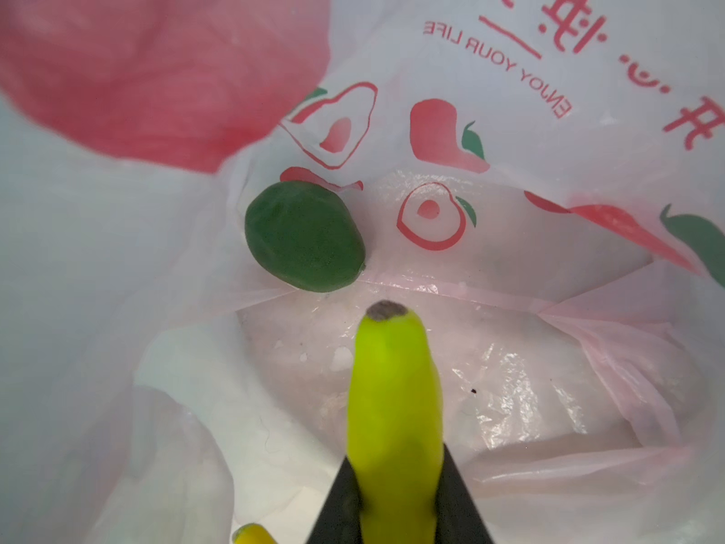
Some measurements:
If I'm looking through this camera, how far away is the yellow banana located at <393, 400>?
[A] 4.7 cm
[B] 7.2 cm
[B] 7.2 cm
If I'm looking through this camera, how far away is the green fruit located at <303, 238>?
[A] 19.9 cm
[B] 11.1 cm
[A] 19.9 cm
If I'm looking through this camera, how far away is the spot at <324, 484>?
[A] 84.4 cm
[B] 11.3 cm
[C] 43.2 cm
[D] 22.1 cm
[D] 22.1 cm
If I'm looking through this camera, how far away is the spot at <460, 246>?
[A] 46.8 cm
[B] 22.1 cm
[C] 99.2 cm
[B] 22.1 cm
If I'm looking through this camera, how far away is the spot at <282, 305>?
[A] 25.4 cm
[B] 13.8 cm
[A] 25.4 cm
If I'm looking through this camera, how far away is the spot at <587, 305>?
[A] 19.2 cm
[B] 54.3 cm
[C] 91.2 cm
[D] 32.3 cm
[A] 19.2 cm
